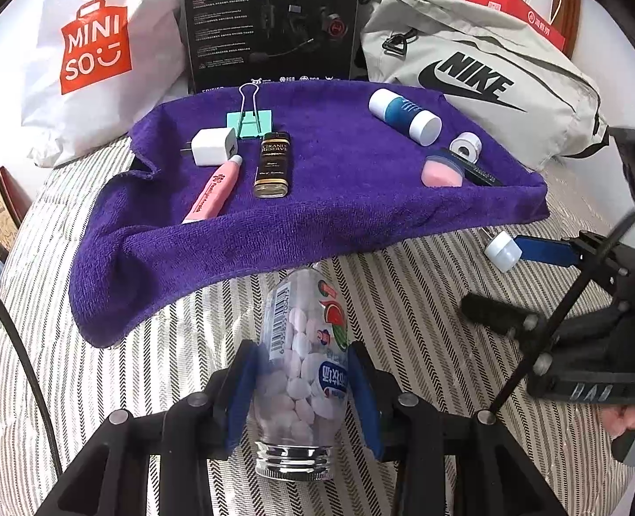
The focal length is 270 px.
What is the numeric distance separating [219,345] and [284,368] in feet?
0.16

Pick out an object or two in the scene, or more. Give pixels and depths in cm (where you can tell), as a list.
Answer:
- purple towel (328, 220): 13.2 cm
- clear candy bottle (302, 370)

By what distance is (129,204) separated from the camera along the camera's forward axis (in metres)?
0.13

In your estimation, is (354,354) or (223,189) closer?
(354,354)

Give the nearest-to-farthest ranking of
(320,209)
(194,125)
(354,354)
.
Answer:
(354,354) → (320,209) → (194,125)

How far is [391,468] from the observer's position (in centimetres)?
9.0

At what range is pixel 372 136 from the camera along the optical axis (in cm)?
24.1

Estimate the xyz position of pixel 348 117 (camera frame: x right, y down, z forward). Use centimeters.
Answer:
(3.4, -15.1, 26.2)

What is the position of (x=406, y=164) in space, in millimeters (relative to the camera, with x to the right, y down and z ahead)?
(77, -81, 215)

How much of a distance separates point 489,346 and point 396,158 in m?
0.17

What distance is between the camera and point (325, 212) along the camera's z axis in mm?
129

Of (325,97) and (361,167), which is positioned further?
(325,97)

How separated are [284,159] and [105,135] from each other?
0.776 feet

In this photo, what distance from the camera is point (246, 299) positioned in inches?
5.37

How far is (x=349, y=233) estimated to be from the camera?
0.465 feet

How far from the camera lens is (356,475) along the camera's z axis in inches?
3.47

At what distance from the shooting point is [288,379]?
0.09 m

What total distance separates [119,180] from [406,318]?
0.19 meters
